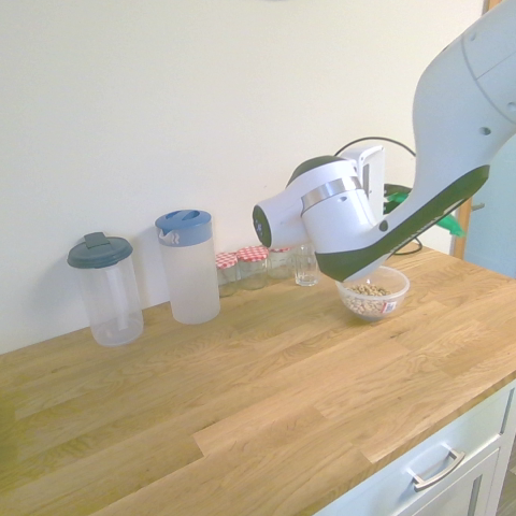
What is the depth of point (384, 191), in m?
0.77
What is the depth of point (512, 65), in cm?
36.1
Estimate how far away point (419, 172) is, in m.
0.46
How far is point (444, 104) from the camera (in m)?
0.41
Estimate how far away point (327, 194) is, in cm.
57.8
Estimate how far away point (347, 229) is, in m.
0.57
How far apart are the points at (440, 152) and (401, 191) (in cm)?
37.1
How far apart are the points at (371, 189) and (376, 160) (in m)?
0.05
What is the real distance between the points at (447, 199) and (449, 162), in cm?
4.1
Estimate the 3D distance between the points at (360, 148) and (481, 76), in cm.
34.5
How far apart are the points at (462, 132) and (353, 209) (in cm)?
18.3
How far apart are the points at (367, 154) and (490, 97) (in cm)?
32.7
